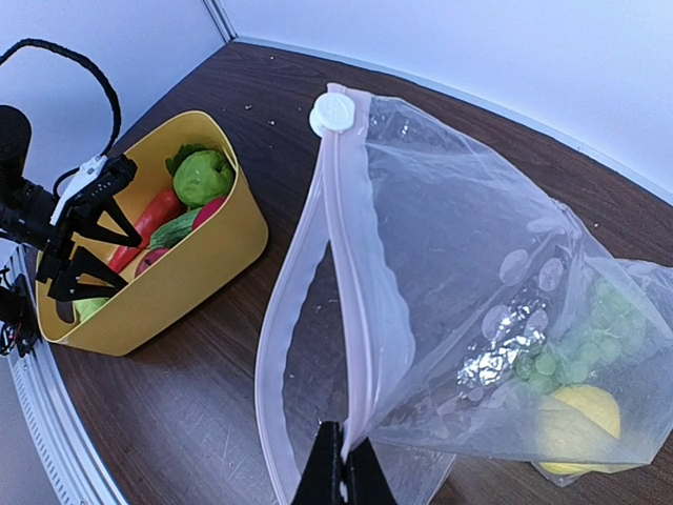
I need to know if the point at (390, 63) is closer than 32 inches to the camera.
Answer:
Yes
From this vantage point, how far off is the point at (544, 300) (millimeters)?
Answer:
I'd say 299 millimeters.
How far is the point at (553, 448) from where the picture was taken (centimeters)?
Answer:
The point at (553, 448) sits about 24 centimeters away.
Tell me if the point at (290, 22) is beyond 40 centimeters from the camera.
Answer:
Yes
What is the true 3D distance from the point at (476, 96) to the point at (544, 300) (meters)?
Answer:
That's roughly 0.32 meters.
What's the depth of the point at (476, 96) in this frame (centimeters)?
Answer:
47 centimeters or so.
